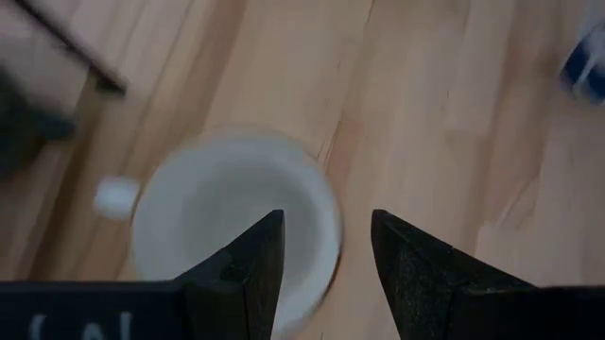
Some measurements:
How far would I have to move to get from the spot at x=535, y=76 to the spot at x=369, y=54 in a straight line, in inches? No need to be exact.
6
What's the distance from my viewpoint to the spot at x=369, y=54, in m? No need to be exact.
0.28
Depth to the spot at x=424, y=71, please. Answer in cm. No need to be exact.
28
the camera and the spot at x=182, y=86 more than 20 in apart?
no
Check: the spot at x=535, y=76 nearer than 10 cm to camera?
no
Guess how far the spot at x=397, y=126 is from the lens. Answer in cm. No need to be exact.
27
